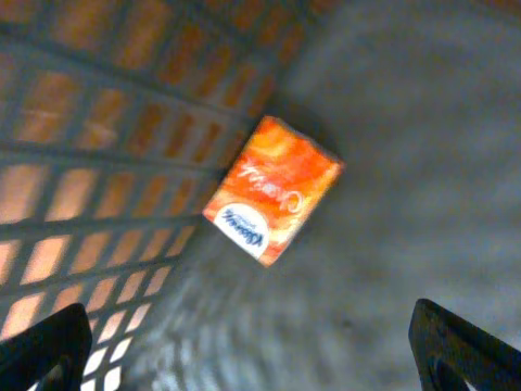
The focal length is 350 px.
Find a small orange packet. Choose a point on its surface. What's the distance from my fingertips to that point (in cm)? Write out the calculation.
Where the fingertips would meet: at (249, 320), depth: about 9.5 cm
Small orange packet: at (284, 173), depth: about 20.5 cm
Forward = object depth - fingertip depth = 20.5 - 9.5 = 11.0 cm
Right of the fingertips: about 2.0 cm
Down from the fingertips: about -4.7 cm
Total distance = sqrt(forward^2 + right^2 + down^2) = sqrt(11.0^2 + 2.0^2 + (-4.7)^2) = 12.1 cm
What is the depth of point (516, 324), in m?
0.18
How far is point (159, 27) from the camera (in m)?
0.14
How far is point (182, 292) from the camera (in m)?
0.27
